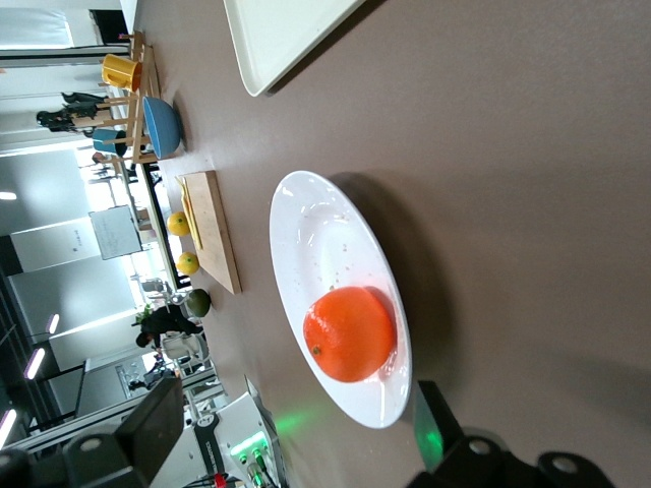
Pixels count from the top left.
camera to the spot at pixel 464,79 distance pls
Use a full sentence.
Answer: The camera depth at the spot at pixel 464,79 is 197 mm.
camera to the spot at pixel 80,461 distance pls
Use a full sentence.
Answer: Relative to the camera, the spot at pixel 80,461 sits at a depth of 98 mm.
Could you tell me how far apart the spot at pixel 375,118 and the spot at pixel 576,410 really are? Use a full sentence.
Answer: The real-world distance between the spot at pixel 375,118 and the spot at pixel 576,410 is approximately 204 mm.
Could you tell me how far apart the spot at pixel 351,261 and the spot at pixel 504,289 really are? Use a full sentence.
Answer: The 3D distance between the spot at pixel 351,261 and the spot at pixel 504,289 comes to 148 mm.
